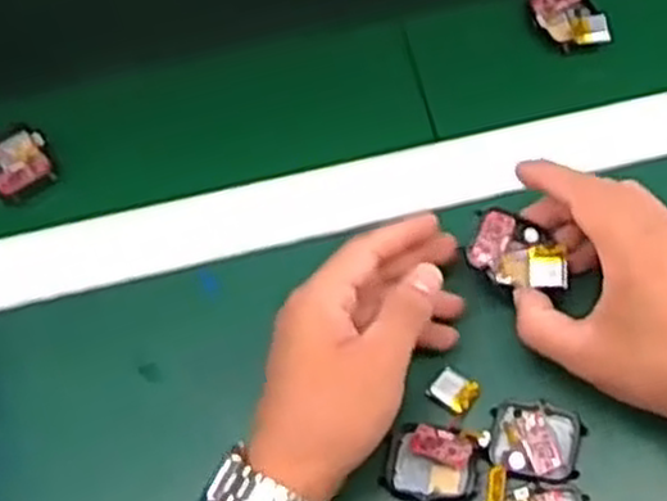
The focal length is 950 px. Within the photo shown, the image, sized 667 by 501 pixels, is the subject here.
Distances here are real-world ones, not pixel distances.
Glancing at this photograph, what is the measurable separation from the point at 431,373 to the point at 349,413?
0.080 metres

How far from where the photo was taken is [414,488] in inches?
18.03

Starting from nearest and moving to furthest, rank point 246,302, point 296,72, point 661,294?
point 661,294 < point 246,302 < point 296,72

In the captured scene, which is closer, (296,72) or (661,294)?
(661,294)

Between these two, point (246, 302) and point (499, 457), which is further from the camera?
point (246, 302)

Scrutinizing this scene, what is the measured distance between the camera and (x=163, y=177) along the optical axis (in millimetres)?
605

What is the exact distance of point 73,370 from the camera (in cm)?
51.2

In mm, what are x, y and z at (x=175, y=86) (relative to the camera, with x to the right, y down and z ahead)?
(-91, -96, 605)

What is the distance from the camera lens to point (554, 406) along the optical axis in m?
0.465

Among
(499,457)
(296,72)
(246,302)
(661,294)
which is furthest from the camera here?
(296,72)

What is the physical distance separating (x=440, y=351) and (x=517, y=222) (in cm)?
7.7

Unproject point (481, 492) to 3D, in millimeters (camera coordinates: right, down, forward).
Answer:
(71, 117, 452)

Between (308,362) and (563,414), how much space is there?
0.134 meters

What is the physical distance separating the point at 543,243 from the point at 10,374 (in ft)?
0.900

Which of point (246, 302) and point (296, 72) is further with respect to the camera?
point (296, 72)

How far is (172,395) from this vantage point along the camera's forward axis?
0.514 metres

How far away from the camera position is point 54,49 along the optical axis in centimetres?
131.6

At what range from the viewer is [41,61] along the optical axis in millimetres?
1318

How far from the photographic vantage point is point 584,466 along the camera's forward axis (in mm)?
452

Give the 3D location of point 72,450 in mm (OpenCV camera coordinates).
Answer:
(-126, 100, 501)

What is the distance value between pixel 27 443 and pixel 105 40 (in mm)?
927

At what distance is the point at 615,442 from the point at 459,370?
8.7cm

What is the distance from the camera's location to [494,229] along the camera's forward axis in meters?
0.480
